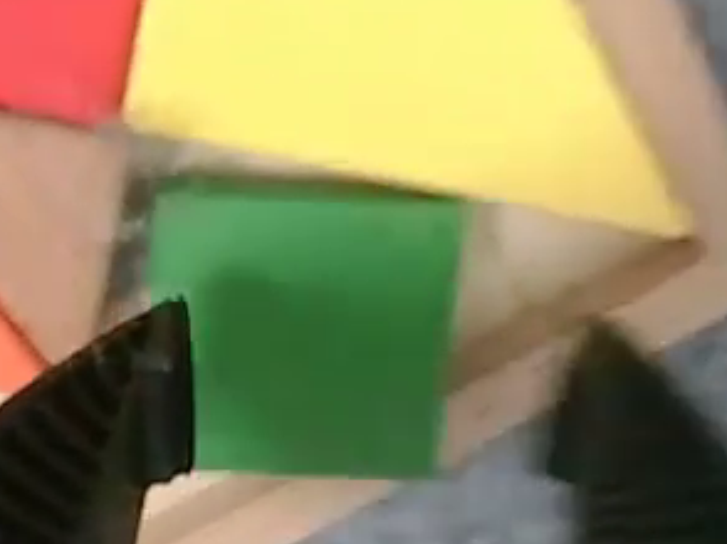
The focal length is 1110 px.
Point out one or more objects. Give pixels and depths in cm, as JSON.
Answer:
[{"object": "green square", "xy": [307, 325], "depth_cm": 13.7}]

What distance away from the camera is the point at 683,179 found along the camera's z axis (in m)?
0.140

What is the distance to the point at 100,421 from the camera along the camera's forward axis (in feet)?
0.350

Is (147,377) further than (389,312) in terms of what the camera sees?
No

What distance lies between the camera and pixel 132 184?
131 mm

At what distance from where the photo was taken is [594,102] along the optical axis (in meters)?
0.132

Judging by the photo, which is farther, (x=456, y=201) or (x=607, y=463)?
(x=456, y=201)

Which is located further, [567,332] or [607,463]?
[567,332]

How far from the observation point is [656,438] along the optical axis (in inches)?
4.22

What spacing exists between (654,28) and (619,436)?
50 mm

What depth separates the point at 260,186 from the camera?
131 mm

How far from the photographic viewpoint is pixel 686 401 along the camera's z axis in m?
0.112

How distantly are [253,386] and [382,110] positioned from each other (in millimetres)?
38

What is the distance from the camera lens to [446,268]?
0.136 m

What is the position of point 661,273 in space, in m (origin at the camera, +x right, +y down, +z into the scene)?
(0.038, 0.000, 0.147)

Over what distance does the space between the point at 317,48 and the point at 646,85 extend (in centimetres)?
4.0

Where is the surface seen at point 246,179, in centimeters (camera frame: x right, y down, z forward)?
(-1.4, -1.1, 13.2)
